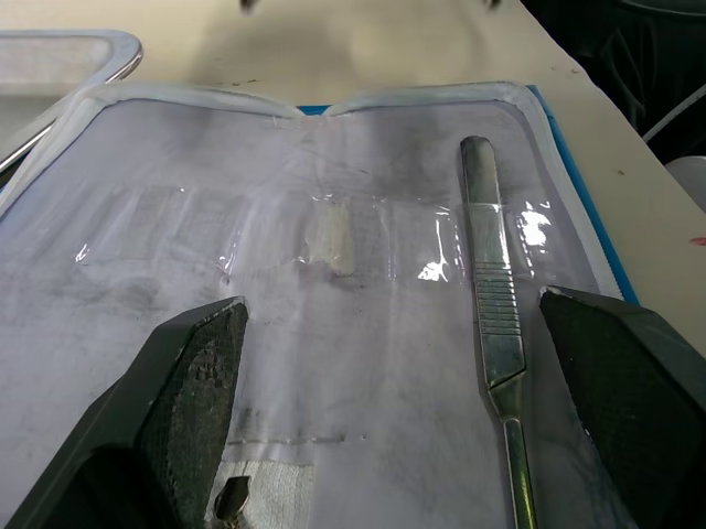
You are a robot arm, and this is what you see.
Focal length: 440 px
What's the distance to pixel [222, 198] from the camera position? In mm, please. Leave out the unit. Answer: 137
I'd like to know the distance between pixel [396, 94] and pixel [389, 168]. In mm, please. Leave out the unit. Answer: 48
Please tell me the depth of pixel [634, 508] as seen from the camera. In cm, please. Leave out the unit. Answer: 6.7
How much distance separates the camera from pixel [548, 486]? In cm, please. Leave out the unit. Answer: 7.8
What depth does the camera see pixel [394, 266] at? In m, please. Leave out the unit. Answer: 0.113
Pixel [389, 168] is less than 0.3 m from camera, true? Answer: Yep.
